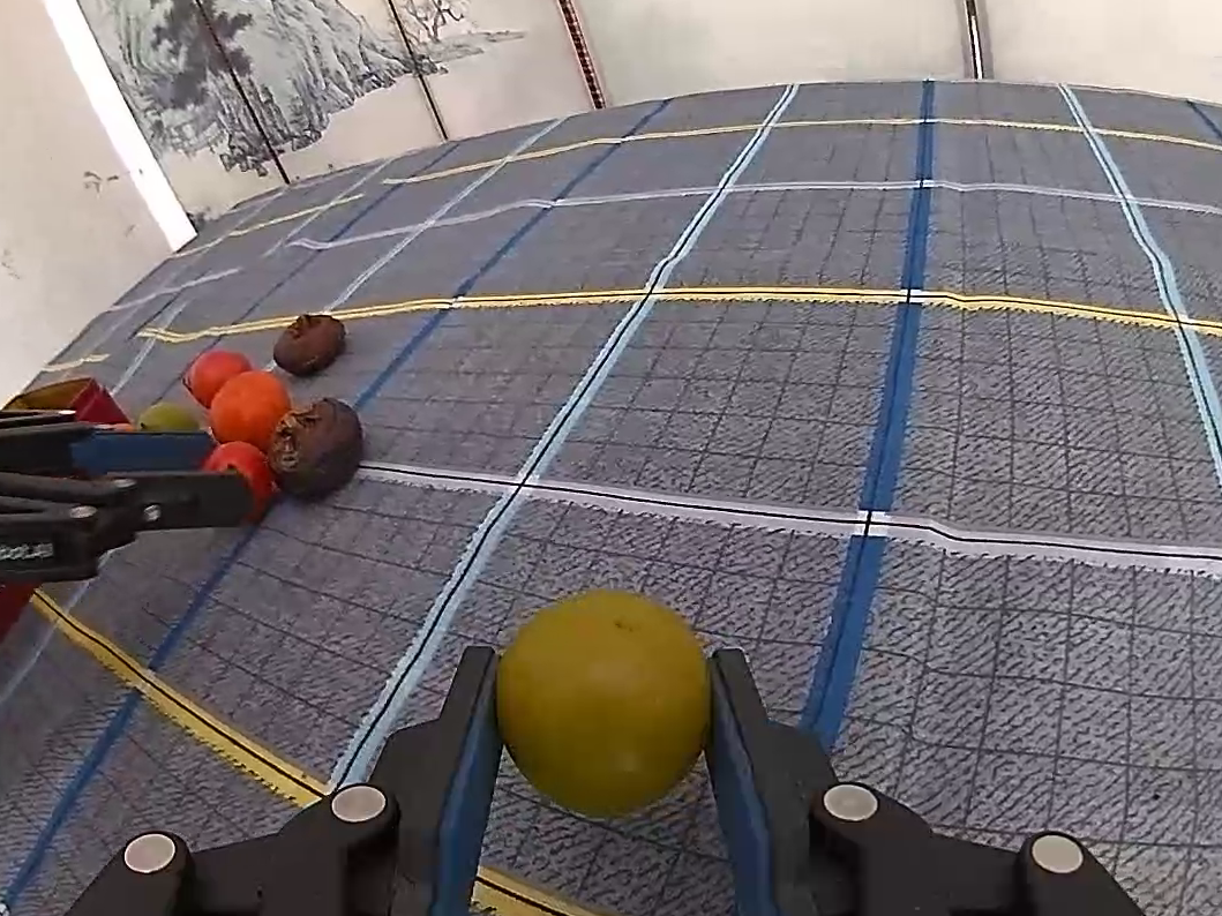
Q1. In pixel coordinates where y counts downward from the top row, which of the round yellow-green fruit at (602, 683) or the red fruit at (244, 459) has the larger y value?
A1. the round yellow-green fruit

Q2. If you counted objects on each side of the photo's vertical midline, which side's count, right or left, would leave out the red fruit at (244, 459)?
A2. right

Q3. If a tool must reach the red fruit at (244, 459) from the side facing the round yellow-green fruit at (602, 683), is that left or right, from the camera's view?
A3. right

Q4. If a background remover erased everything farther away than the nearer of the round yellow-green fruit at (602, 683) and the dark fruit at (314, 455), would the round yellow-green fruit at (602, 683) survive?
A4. yes

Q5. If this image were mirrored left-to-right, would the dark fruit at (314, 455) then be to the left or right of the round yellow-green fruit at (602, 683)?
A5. right

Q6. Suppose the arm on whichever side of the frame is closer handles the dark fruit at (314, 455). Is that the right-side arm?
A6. no

